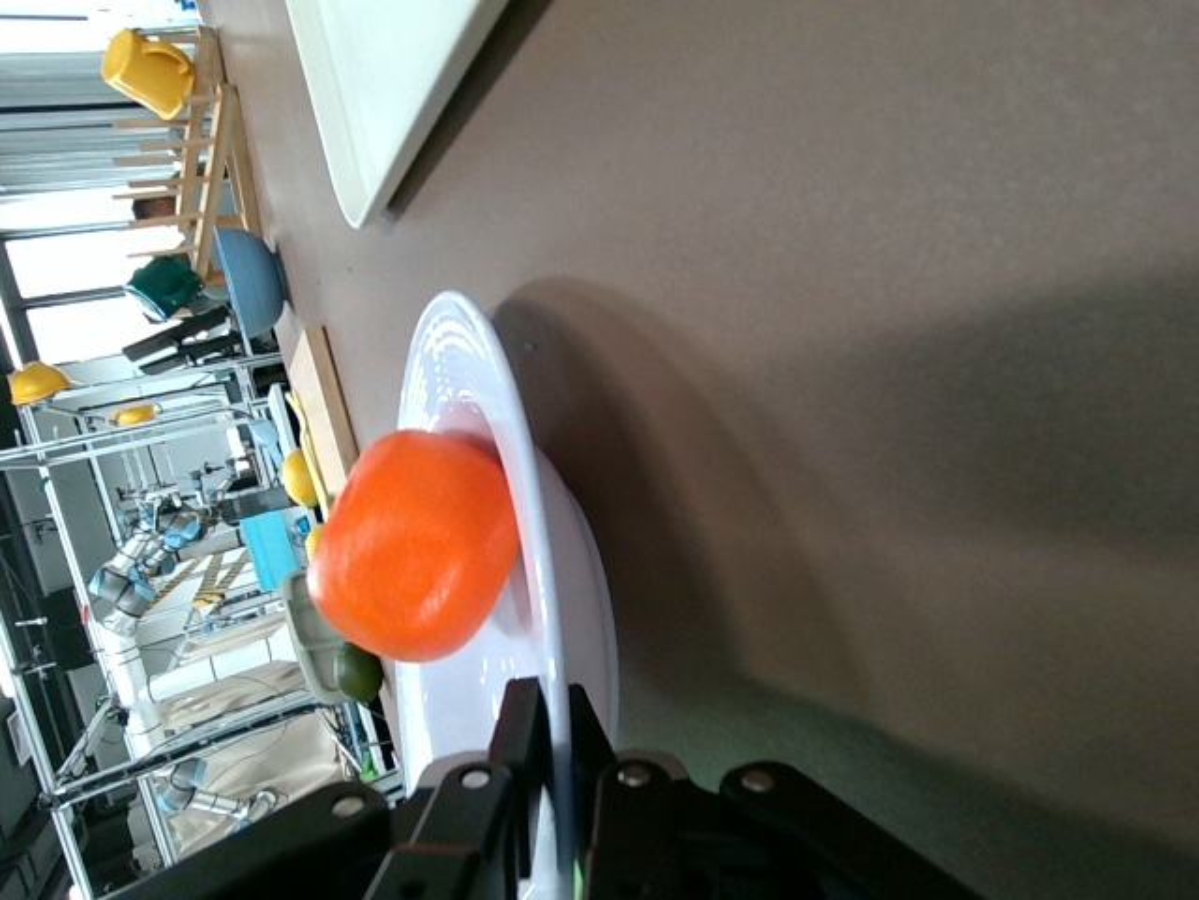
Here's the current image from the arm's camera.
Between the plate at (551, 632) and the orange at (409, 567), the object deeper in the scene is the orange.
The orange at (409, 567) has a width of 5 centimetres.
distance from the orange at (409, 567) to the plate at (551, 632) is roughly 8 centimetres
